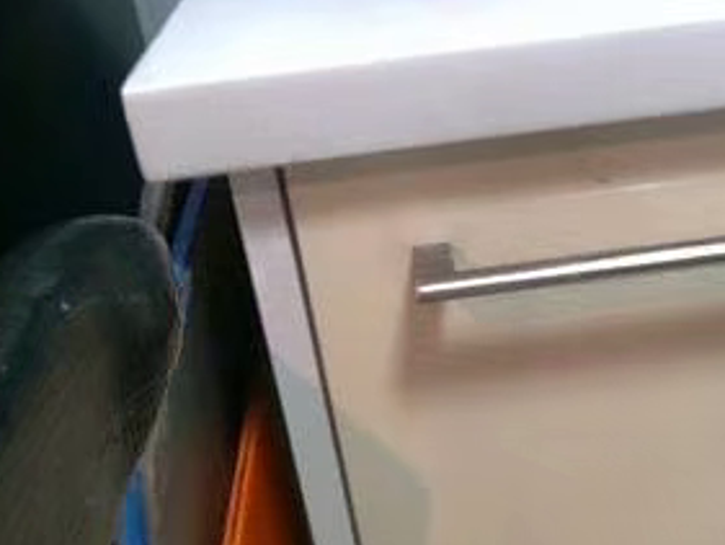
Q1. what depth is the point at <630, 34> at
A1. 349mm

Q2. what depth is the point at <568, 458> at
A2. 457mm

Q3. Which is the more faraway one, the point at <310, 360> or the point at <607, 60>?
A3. The point at <310, 360>

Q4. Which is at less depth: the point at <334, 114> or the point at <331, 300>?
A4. The point at <334, 114>

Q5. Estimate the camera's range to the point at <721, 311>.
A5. 418mm

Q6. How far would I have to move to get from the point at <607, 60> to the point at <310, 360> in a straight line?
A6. 168mm

